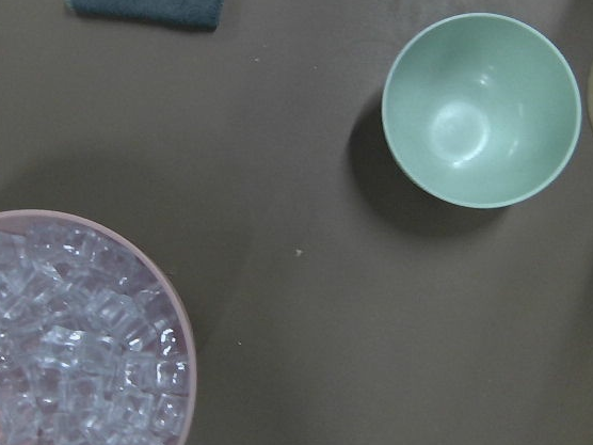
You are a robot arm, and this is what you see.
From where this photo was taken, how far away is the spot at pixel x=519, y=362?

37.9 centimetres

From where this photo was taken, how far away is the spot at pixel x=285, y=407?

37.7 centimetres

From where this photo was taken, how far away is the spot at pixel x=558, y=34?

39.0 centimetres

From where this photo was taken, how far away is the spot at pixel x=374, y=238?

38.3 centimetres

